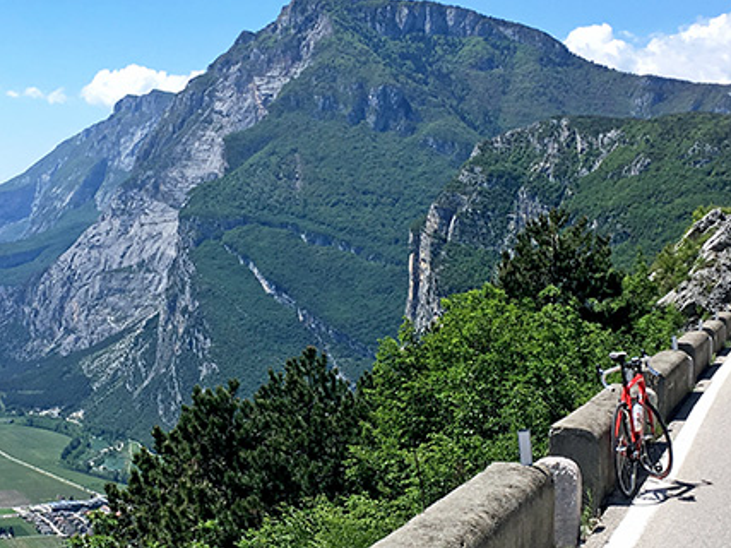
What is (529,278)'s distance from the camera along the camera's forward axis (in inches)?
925

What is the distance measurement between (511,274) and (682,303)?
11.1m

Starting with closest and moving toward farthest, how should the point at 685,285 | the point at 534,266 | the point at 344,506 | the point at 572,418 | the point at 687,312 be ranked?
the point at 572,418
the point at 344,506
the point at 534,266
the point at 687,312
the point at 685,285

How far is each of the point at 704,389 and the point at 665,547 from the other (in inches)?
408

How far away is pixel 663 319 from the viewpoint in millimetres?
21490

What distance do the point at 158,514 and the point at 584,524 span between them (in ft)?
31.1

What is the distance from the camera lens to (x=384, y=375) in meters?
15.5

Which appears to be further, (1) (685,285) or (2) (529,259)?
(1) (685,285)

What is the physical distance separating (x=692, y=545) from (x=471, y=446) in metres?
3.67

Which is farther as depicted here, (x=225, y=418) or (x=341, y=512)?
(x=225, y=418)

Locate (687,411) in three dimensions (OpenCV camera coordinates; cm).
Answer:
(471, 204, 1475)

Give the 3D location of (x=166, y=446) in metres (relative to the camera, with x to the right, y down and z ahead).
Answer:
(-3.68, 3.17, 17.25)

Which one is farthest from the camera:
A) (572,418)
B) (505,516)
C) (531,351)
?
(531,351)

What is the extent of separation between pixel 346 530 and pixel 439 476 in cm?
230

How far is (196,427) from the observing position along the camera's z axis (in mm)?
16858

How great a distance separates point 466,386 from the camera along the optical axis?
12898mm

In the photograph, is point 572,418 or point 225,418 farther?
point 225,418

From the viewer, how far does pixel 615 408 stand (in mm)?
9241

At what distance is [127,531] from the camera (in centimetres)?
1641

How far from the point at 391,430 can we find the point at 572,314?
6.24 m

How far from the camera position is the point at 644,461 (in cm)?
976

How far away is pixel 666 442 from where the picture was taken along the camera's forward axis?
1003cm

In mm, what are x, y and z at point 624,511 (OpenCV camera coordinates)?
(2236, 2086, 8717)
